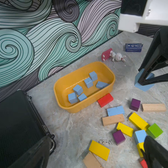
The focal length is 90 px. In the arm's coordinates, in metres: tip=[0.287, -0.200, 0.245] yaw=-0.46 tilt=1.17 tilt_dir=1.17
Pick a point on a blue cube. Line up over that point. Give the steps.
Blue cube: pixel (140, 136)
Where the gripper would land: (109, 159)
Error right in the picture ≈ 0.096 m
Error up in the picture ≈ 0.049 m
Picture right, in the arm's axes = (cos(yaw), sin(yaw)) = (cos(-0.46), sin(-0.46)) = (0.896, -0.444)
Picture up, in the arm's axes = (-sin(yaw), cos(yaw)) = (0.444, 0.896)
Move = error right × picture right + error up × picture up = 0.096 × (0.896, -0.444) + 0.049 × (0.444, 0.896) = (0.108, 0.001) m
Goal = tip + move = (0.287, -0.200) + (0.108, 0.001) = (0.395, -0.199) m
Distance to move = √(0.108² + 0.001²) = 0.108 m
Lined up already (within 0.02 m)? 0.108 ≥ 0.02, so no
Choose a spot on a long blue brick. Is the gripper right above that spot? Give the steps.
Long blue brick: pixel (115, 110)
Where the gripper would land: (109, 159)
Error right in the picture ≈ 0.036 m
Error up in the picture ≈ 0.136 m
Picture right, in the arm's axes = (cos(yaw), sin(yaw)) = (cos(-0.46), sin(-0.46)) = (0.896, -0.444)
Picture up, in the arm's axes = (-sin(yaw), cos(yaw)) = (0.444, 0.896)
Move = error right × picture right + error up × picture up = 0.036 × (0.896, -0.444) + 0.136 × (0.444, 0.896) = (0.093, 0.106) m
Goal = tip + move = (0.287, -0.200) + (0.093, 0.106) = (0.380, -0.094) m
Distance to move = √(0.093² + 0.106²) = 0.141 m
Lined up (within 0.02 m)? 0.141 ≥ 0.02, so no
